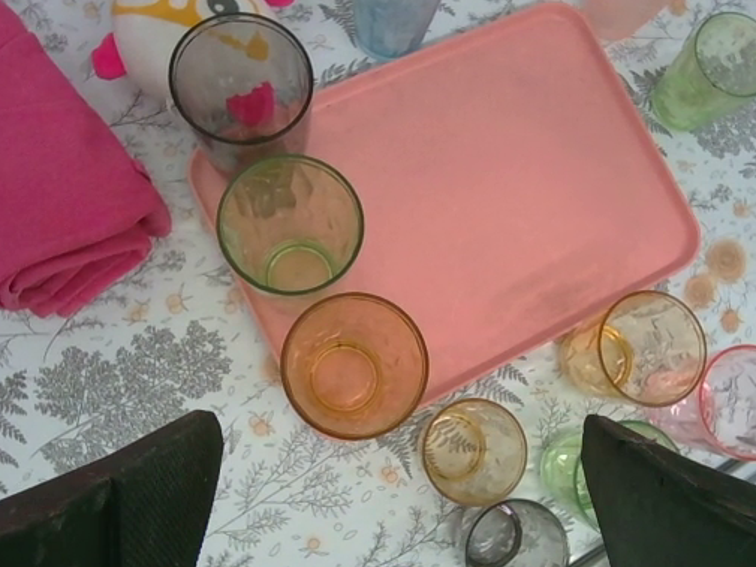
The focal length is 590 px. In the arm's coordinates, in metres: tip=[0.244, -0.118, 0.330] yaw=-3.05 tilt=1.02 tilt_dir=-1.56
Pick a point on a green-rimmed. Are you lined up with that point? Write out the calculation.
Green-rimmed: pixel (291, 211)
Where the gripper would land if lowered vertically: (359, 433)
Gap right in the picture ≈ -0.045 m
Gap up in the picture ≈ 0.154 m
Picture right, in the arm's axes = (cos(yaw), sin(yaw)) = (cos(-3.05), sin(-3.05)) = (-0.996, -0.091)
Picture up, in the arm's axes = (-sin(yaw), cos(yaw)) = (0.091, -0.996)
Move = gap right × picture right + gap up × picture up = -0.045 × (-0.996, -0.091) + 0.154 × (0.091, -0.996) = (0.059, -0.149) m
Goal = tip + move = (0.244, -0.118) + (0.059, -0.149) = (0.303, -0.267) m
Length of the move = √(0.059² + (-0.149)²) = 0.160 m
Lined up (within 0.02 m)? 0.160 ≥ 0.02, so no
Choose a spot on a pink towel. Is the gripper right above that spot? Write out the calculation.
Pink towel: pixel (38, 204)
Where the gripper would land if lowered vertically: (359, 433)
Gap right in the picture ≈ -0.209 m
Gap up in the picture ≈ 0.149 m
Picture right, in the arm's axes = (cos(yaw), sin(yaw)) = (cos(-3.05), sin(-3.05)) = (-0.996, -0.091)
Picture up, in the arm's axes = (-sin(yaw), cos(yaw)) = (0.091, -0.996)
Move = gap right × picture right + gap up × picture up = -0.209 × (-0.996, -0.091) + 0.149 × (0.091, -0.996) = (0.222, -0.129) m
Goal = tip + move = (0.244, -0.118) + (0.222, -0.129) = (0.466, -0.247) m
Length of the move = √(0.222² + (-0.129)²) = 0.257 m
Lined up (within 0.02 m)? 0.257 ≥ 0.02, so no
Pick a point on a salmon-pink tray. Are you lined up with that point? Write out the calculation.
Salmon-pink tray: pixel (524, 204)
Where the gripper would land if lowered vertically: (359, 433)
Gap right in the picture ≈ 0.149 m
Gap up in the picture ≈ 0.197 m
Picture right, in the arm's axes = (cos(yaw), sin(yaw)) = (cos(-3.05), sin(-3.05)) = (-0.996, -0.091)
Picture up, in the arm's axes = (-sin(yaw), cos(yaw)) = (0.091, -0.996)
Move = gap right × picture right + gap up × picture up = 0.149 × (-0.996, -0.091) + 0.197 × (0.091, -0.996) = (-0.130, -0.210) m
Goal = tip + move = (0.244, -0.118) + (-0.130, -0.210) = (0.114, -0.328) m
Length of the move = √((-0.130)² + (-0.210)²) = 0.247 m
Lined up (within 0.02 m)? 0.247 ≥ 0.02, so no
